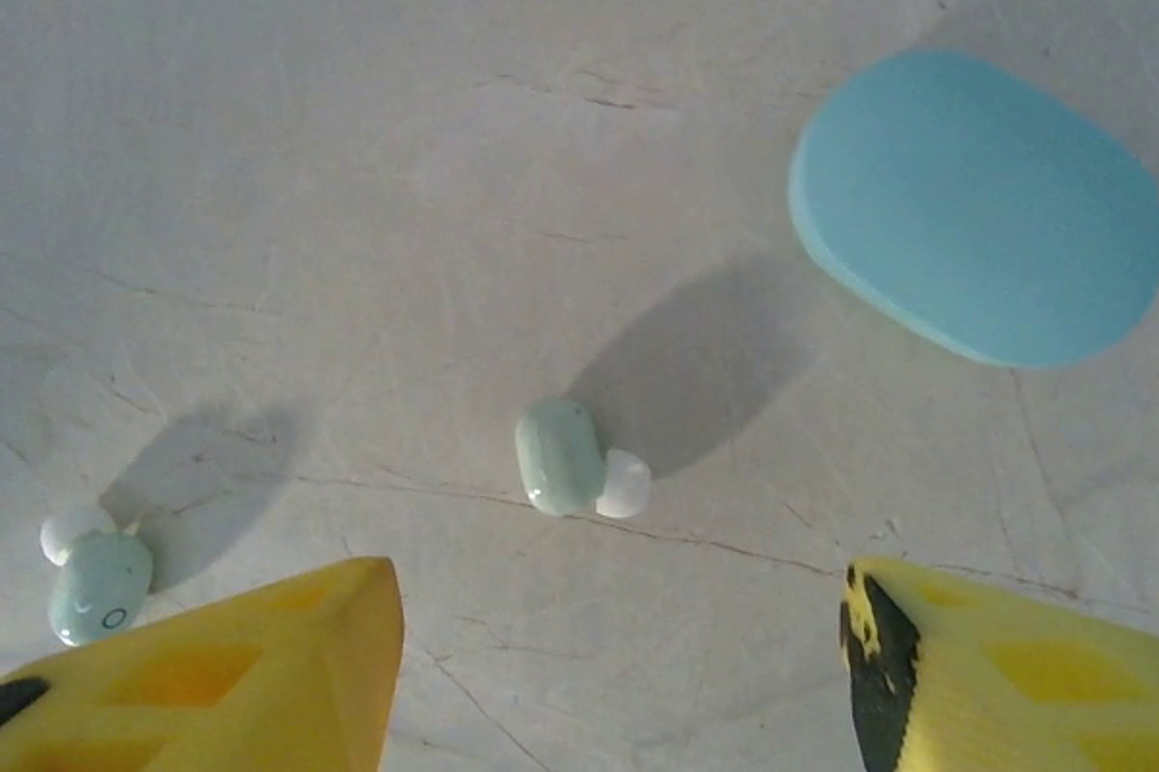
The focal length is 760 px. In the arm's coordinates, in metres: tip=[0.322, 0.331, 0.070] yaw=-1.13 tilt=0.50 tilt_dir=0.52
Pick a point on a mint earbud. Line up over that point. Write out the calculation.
Mint earbud: at (575, 462)
Spot straight below the gripper: (632, 505)
Gap right in the picture: about -0.010 m
Gap up in the picture: about 0.008 m
Picture right, in the arm's axes = (cos(yaw), sin(yaw)) = (cos(-1.13), sin(-1.13)) = (0.427, -0.904)
Picture up, in the arm's axes = (-sin(yaw), cos(yaw)) = (0.904, 0.427)
Move = gap right * picture right + gap up * picture up = -0.010 * (0.427, -0.904) + 0.008 * (0.904, 0.427) = (0.003, 0.012) m
Target = tip + move = (0.322, 0.331) + (0.003, 0.012) = (0.325, 0.343) m
Distance to move = sqrt(0.003^2 + 0.012^2) = 0.012 m
Lined up before the move (within 0.02 m)? 0.012 < 0.02, so yes
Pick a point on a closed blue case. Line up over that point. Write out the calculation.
Closed blue case: at (978, 211)
Spot straight below the gripper: (632, 505)
Gap right in the picture: about 0.056 m
Gap up in the picture: about 0.050 m
Picture right, in the arm's axes = (cos(yaw), sin(yaw)) = (cos(-1.13), sin(-1.13)) = (0.427, -0.904)
Picture up, in the arm's axes = (-sin(yaw), cos(yaw)) = (0.904, 0.427)
Move = gap right * picture right + gap up * picture up = 0.056 * (0.427, -0.904) + 0.050 * (0.904, 0.427) = (0.069, -0.029) m
Target = tip + move = (0.322, 0.331) + (0.069, -0.029) = (0.391, 0.302) m
Distance to move = sqrt(0.069^2 + (-0.029)^2) = 0.075 m
Lined up before the move (within 0.02 m)? 0.075 >= 0.02, so no
